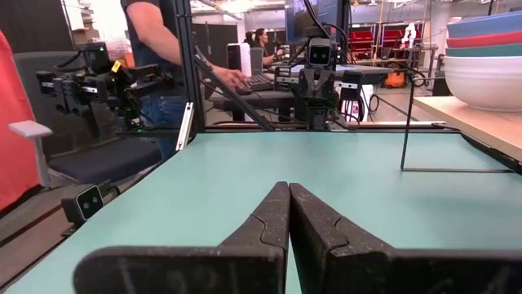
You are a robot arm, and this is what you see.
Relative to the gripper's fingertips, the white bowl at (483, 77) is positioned 28 centimeters to the right, 2 centimeters up and 26 centimeters forward.
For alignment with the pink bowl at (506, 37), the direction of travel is right.
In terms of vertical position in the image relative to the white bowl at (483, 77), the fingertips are further down.
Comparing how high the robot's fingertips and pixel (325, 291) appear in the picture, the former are higher.
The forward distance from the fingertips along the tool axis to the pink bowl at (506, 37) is 25 centimeters.
